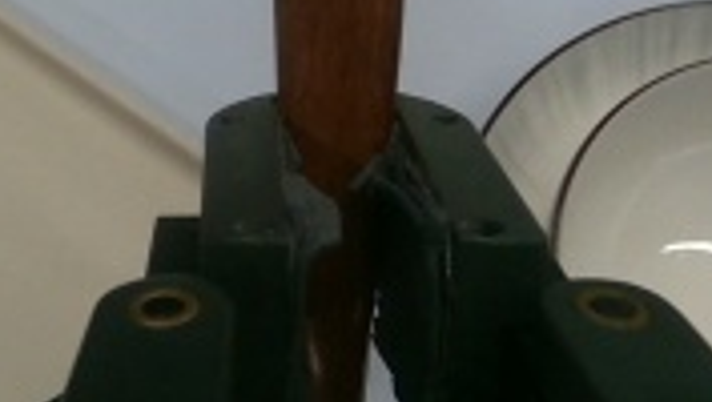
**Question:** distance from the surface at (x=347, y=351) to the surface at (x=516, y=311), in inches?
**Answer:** In the real scene, the surface at (x=347, y=351) and the surface at (x=516, y=311) are separated by 0.9 inches, point to point.

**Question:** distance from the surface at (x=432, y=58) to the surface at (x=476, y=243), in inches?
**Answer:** In the real scene, the surface at (x=432, y=58) and the surface at (x=476, y=243) are separated by 9.0 inches, point to point.

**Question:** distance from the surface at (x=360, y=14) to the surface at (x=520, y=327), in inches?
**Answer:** In the real scene, the surface at (x=360, y=14) and the surface at (x=520, y=327) are separated by 1.2 inches, point to point.

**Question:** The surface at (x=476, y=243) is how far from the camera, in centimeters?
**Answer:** The z-distance from the camera to the surface at (x=476, y=243) is 7.5 centimeters.

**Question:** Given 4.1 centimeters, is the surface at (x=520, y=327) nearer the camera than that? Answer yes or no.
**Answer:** no

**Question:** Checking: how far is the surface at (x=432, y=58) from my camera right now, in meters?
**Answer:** Seen from the camera, the surface at (x=432, y=58) lies at a depth of 0.298 meters.

